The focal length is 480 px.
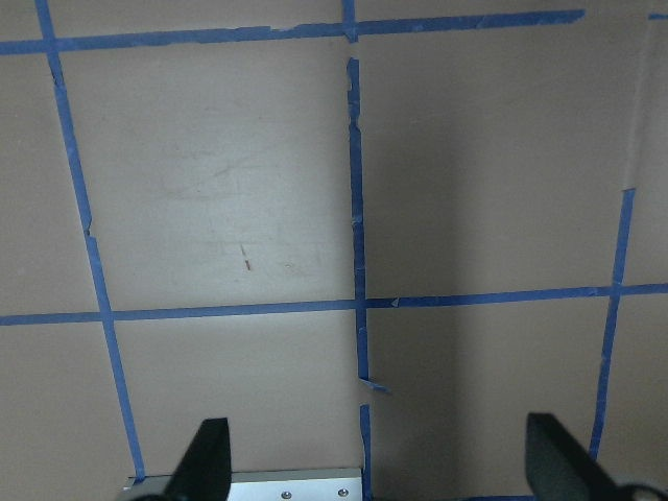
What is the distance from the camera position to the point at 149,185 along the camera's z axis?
1.380 feet

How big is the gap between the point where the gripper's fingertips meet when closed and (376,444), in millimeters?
379

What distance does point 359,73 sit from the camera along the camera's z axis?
15.49 inches

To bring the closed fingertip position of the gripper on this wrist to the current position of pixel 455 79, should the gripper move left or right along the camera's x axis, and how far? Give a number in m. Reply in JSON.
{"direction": "right", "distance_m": 0.085}

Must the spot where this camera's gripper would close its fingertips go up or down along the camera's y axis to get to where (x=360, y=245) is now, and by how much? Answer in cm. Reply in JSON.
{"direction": "up", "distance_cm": 6.4}

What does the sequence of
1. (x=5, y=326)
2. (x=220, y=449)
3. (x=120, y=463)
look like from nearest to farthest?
(x=220, y=449) < (x=5, y=326) < (x=120, y=463)

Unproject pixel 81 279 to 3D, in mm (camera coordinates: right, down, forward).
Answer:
(-236, 25, 447)

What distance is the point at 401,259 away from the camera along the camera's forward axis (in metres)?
0.444

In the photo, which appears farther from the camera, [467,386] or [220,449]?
[467,386]

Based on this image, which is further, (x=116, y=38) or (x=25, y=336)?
(x=25, y=336)

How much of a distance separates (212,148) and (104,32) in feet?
0.391

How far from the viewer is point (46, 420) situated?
0.496m

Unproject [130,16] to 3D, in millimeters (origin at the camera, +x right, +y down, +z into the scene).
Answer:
(-161, -185, 378)

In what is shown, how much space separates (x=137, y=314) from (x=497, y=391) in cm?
36.3

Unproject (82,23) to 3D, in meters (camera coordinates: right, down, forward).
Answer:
(-0.200, -0.180, 0.379)

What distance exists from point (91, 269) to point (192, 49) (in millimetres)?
217

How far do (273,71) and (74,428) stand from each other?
16.14 inches

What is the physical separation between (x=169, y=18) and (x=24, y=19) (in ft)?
0.375

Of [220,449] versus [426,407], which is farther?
[426,407]

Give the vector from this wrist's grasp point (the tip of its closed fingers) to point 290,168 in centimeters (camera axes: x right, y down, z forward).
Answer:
(-5.2, -13.0, 25.7)

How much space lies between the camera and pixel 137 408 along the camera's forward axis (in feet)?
1.616

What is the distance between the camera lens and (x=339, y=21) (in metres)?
0.381

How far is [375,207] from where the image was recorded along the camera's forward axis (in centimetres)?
42.9

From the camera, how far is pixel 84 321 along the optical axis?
0.461 metres

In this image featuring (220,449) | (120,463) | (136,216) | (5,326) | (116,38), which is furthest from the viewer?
(120,463)

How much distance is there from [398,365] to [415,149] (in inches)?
8.31

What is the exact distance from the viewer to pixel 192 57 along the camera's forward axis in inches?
15.28
